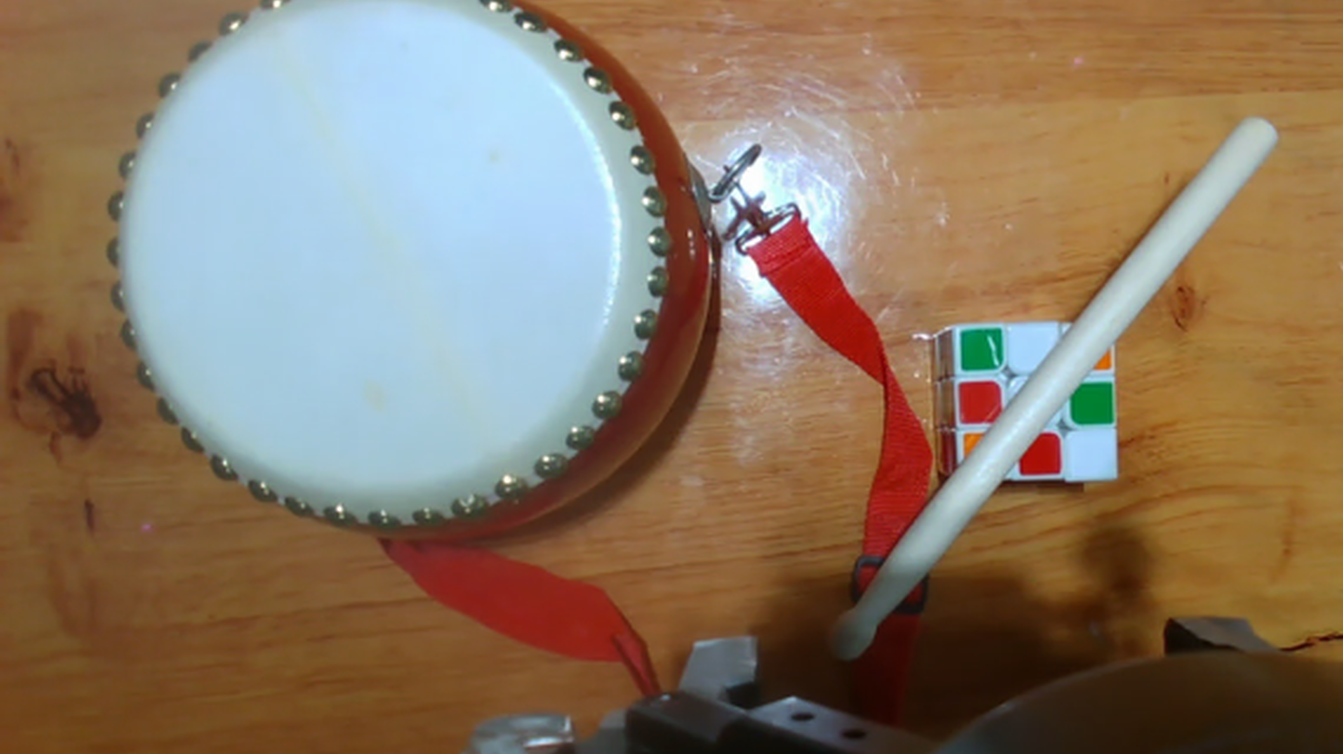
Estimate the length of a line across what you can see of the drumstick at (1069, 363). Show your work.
Real size ≈ 23.7 cm
Endpoints: (835, 651), (1267, 122)
Apparent size = √((1267 − 835)² + (651 − 122)²) = 683 px
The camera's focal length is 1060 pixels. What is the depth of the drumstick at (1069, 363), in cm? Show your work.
Distance from the camera = focal length × real size / apparent size = 1060 × 23.7 / 683 = 36.8 cm
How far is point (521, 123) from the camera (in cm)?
30.9
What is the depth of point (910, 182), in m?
0.422
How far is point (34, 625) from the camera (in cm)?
42.6
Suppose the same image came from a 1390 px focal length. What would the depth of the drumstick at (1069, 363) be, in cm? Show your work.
Distance from the camera = focal length × real size / apparent size = 1390 × 23.7 / 683 = 48.2 cm
